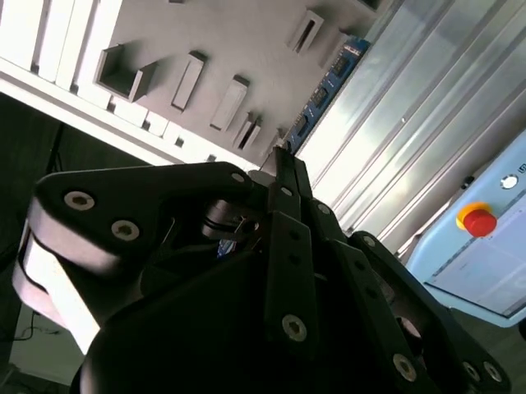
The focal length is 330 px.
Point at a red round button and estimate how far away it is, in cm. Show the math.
Position in the image: (479, 222)
Endpoints: (470, 212), (490, 233)
Size in the image = sqrt((490 - 470)^2 + (233 - 212)^2) = 29 px
Actual size ≈ 2.9 cm
Depth = focal length * actual size / size in the image = 330 * 2.9 / 29 = 33.0 cm
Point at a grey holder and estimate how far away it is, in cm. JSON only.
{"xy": [123, 82], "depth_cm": 31.1}
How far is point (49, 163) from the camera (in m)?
1.187
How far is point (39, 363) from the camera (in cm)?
177.0
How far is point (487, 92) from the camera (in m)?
0.328
